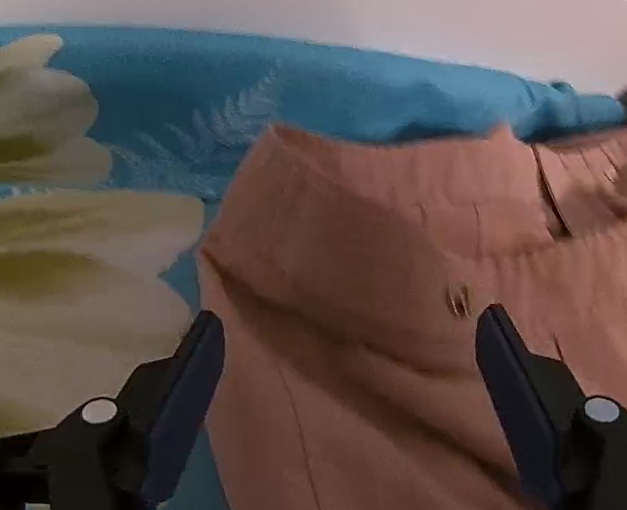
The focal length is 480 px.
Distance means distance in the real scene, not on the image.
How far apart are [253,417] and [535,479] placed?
0.112 meters

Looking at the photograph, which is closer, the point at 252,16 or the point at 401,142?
the point at 252,16

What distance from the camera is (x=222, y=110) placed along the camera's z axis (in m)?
0.258

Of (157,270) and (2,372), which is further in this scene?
(157,270)

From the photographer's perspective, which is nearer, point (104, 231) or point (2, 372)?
point (2, 372)

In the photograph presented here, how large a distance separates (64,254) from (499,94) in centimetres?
28.0

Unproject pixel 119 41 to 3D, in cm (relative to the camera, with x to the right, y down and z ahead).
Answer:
(-10.6, -11.0, 22.2)

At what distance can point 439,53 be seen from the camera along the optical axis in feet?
0.925

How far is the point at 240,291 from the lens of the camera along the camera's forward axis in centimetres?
19.3

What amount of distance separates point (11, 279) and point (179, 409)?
0.141 m

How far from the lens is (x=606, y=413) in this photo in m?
0.069

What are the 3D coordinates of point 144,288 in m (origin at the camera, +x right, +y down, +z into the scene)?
(-0.073, 0.016, 0.199)

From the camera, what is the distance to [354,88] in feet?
0.889

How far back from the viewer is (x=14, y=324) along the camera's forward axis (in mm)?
171

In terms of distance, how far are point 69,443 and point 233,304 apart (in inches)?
4.76

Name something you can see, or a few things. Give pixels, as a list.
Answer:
- pink shirt (425, 283)

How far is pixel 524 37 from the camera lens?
0.280 metres

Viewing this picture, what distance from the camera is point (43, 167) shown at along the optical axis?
0.797ft
